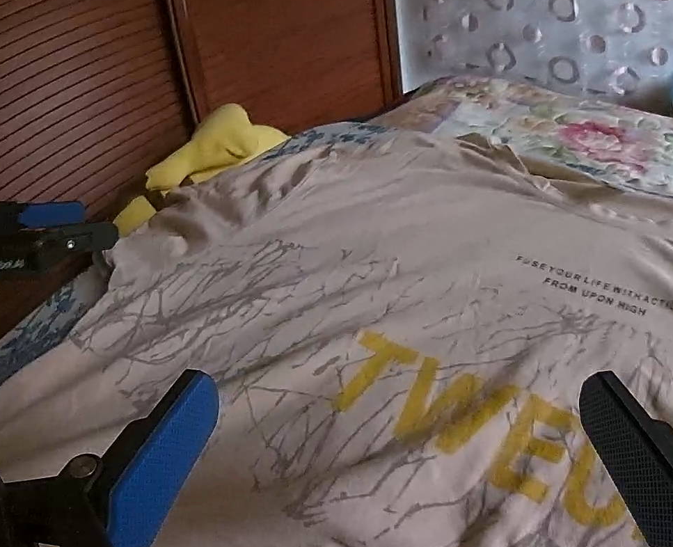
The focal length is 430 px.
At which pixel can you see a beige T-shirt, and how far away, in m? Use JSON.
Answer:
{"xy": [472, 306], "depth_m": 0.306}

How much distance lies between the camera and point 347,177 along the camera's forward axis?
473 mm

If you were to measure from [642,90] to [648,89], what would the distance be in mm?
33

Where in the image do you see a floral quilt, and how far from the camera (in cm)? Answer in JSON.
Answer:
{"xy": [598, 140], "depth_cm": 102.3}

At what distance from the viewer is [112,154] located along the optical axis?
32.18 inches

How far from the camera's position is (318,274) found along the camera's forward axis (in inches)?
14.38

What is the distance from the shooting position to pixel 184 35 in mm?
797

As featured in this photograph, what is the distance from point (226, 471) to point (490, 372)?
0.18 m

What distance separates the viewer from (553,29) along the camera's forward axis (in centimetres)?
164.2

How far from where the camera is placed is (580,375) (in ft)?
0.79

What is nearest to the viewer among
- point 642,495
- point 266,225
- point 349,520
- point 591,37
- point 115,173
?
point 642,495

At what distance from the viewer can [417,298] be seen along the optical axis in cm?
32.3

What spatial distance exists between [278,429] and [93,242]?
0.869ft

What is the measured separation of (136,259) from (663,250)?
0.49 meters

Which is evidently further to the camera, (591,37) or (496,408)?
(591,37)

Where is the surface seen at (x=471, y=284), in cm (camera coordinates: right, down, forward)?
(10.4, 0.9, 32.3)

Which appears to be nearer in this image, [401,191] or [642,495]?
[642,495]

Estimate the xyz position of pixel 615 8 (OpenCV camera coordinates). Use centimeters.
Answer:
(121.4, -120.1, 137.1)

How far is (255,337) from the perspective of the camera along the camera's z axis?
325 mm
